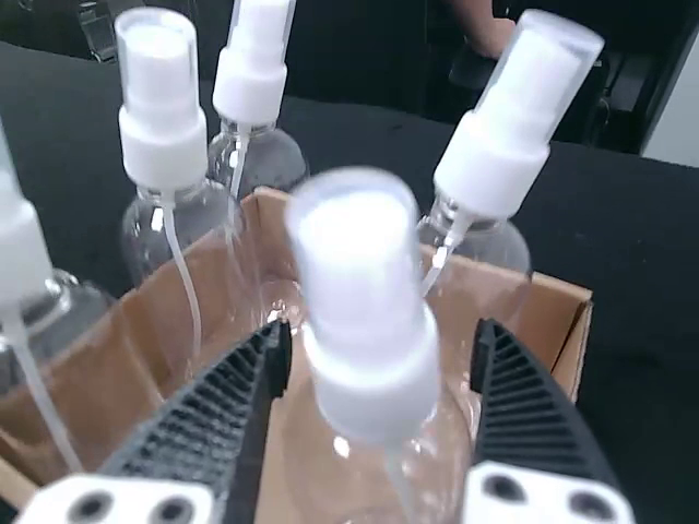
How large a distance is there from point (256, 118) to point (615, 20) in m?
1.599

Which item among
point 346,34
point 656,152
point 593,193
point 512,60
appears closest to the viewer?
point 512,60

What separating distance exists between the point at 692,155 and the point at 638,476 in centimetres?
170.5

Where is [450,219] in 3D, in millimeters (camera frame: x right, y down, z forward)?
(28, -9, 128)

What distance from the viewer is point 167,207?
0.139 m

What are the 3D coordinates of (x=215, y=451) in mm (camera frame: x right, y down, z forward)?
(-23, 34, 88)

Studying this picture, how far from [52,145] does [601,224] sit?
14.85 inches

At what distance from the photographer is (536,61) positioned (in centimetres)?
10.5

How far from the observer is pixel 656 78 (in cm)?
148.6

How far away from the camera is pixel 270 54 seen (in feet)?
0.510

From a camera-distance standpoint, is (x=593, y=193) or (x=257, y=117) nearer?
(x=257, y=117)

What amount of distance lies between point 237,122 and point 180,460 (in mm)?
113

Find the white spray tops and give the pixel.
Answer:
(363,296)

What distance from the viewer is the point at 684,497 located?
0.561 feet

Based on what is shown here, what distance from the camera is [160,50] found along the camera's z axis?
0.112 metres

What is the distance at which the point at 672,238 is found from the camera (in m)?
0.264

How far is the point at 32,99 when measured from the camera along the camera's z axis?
43.4 centimetres

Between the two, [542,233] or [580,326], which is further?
[542,233]
